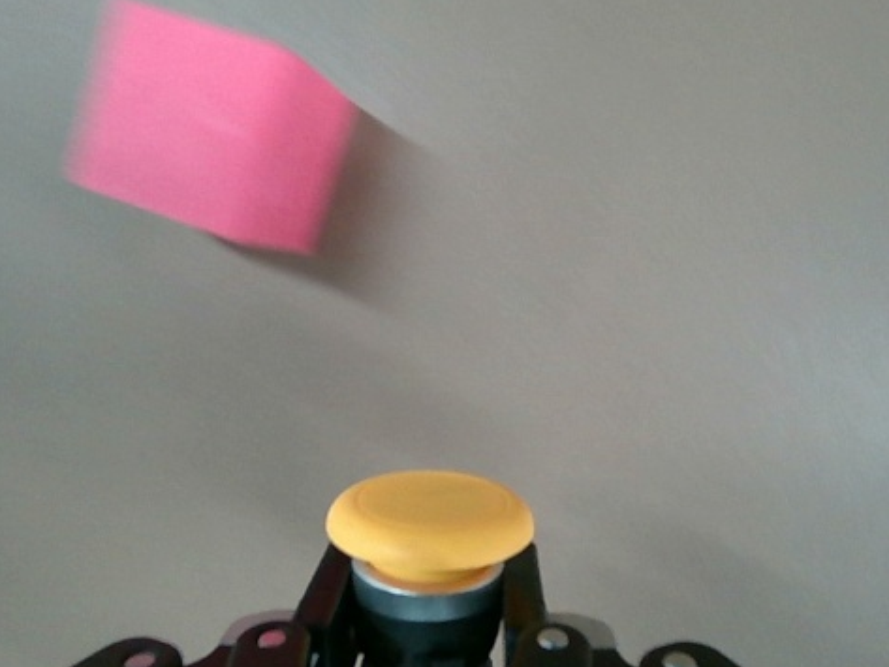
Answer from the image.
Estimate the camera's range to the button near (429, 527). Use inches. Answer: Approximately 5.1 inches.
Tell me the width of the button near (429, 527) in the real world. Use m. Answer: Approximately 0.038 metres.
